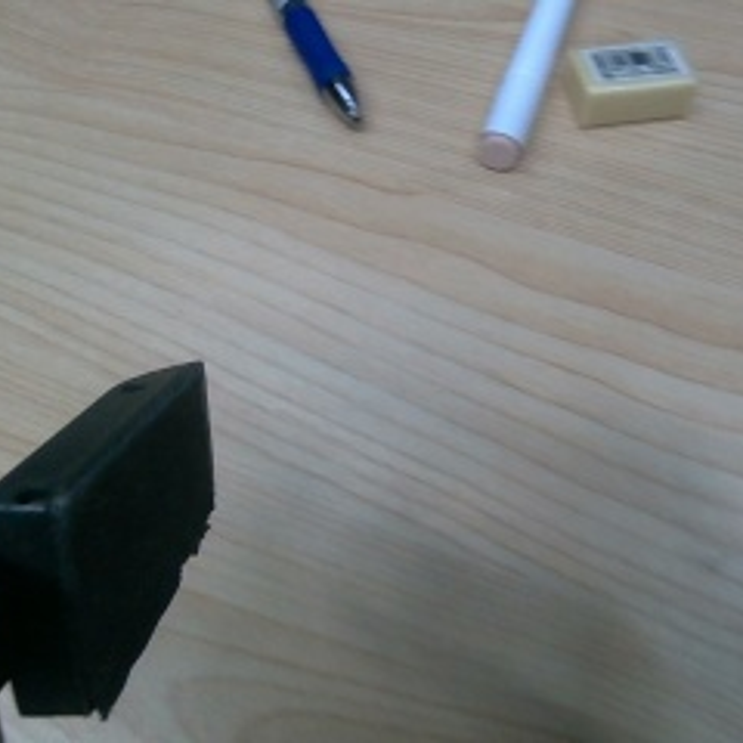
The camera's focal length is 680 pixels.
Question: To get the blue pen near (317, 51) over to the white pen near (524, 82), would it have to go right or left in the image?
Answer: right

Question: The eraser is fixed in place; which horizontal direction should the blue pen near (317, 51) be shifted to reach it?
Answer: right

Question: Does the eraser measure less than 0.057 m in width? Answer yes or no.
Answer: yes

